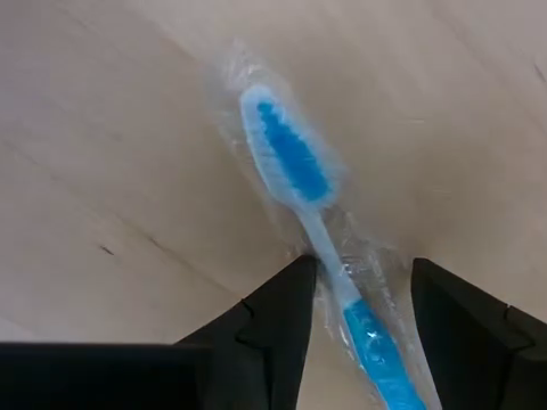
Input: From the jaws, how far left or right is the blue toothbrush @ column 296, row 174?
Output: Compared with the fingertips, the blue toothbrush @ column 296, row 174 sits off to the side by 1.8 centimeters left.
